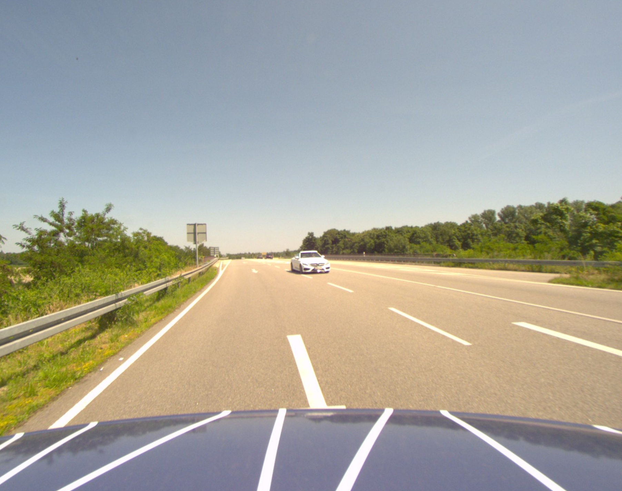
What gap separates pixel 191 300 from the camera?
421 inches

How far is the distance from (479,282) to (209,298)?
11.3 m

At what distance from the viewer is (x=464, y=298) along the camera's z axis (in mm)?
9629

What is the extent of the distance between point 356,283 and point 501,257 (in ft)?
56.5

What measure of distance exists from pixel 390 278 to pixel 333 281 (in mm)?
2883

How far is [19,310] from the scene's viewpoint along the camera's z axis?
8402mm

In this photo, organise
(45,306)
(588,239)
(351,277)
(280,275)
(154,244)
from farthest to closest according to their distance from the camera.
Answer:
1. (154,244)
2. (588,239)
3. (280,275)
4. (351,277)
5. (45,306)

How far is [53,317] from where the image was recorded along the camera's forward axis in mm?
7144

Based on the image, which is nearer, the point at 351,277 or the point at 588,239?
the point at 351,277

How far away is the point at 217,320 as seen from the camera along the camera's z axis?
7603 mm

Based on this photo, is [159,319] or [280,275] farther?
[280,275]

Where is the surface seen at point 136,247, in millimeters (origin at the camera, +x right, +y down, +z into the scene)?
(-12121, 177, 20570)

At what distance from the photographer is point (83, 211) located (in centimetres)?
1893

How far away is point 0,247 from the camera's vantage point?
8.37 m

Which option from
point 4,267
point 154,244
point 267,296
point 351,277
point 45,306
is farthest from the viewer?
point 154,244

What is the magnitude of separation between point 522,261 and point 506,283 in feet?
34.6

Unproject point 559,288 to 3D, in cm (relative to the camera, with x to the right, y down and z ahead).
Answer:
(858, 150, 1187)

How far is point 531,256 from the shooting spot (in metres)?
23.5

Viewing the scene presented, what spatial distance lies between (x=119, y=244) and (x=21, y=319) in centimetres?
1392

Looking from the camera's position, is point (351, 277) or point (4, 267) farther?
point (351, 277)

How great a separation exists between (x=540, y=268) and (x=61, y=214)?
3053 centimetres

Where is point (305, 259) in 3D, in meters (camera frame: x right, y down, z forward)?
(-0.54, 1.02, 22.11)

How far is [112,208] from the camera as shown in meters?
19.9
